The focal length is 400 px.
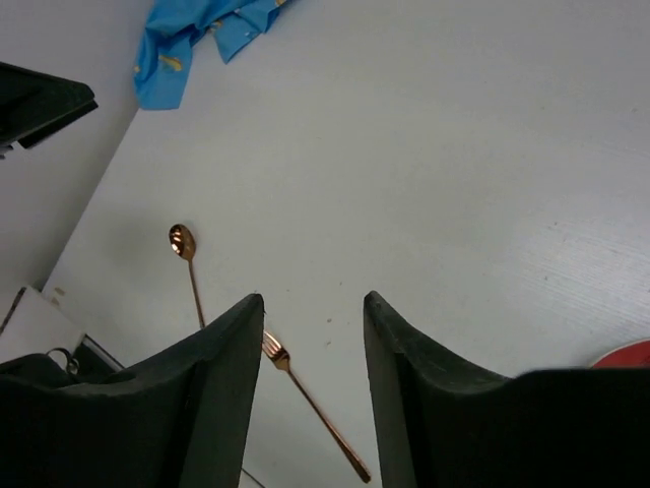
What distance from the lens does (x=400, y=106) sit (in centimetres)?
52.2

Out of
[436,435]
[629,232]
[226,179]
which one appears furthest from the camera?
[226,179]

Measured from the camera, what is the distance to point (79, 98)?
1.073 ft

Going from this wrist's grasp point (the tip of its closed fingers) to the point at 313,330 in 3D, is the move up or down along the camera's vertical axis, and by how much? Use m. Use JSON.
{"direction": "down", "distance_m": 0.083}

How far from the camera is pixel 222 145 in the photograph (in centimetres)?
62.8

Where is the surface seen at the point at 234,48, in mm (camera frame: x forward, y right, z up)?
(669, -156, 333)

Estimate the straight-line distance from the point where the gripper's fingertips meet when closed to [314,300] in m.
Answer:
0.355

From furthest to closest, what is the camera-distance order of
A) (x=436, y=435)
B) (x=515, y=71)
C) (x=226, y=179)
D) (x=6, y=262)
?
(x=6, y=262) → (x=226, y=179) → (x=515, y=71) → (x=436, y=435)

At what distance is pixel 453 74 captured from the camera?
0.504 meters

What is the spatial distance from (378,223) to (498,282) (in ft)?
0.500

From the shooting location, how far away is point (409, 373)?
0.075 m

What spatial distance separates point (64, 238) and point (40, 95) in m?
0.526

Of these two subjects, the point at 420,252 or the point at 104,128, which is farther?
the point at 104,128

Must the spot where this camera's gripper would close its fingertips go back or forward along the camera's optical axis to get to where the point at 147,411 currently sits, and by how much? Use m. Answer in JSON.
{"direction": "back", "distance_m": 0.099}

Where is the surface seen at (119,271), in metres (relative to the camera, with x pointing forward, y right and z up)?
(0.649, -0.338, -0.041)

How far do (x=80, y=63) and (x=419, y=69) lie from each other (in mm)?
553

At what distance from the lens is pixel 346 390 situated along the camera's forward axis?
1.502ft

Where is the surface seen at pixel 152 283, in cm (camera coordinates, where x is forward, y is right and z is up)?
(61.4, -26.8, -5.5)

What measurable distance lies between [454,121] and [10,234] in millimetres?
732

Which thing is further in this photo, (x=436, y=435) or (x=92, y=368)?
(x=92, y=368)

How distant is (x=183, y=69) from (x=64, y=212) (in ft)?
1.122

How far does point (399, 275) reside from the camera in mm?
467

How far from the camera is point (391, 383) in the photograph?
72 millimetres

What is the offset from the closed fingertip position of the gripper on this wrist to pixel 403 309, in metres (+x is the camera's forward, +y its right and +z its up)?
(0.306, 0.092, -0.052)

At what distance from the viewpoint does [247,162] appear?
0.599m

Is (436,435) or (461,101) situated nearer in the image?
(436,435)

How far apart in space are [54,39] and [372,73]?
49.9 centimetres
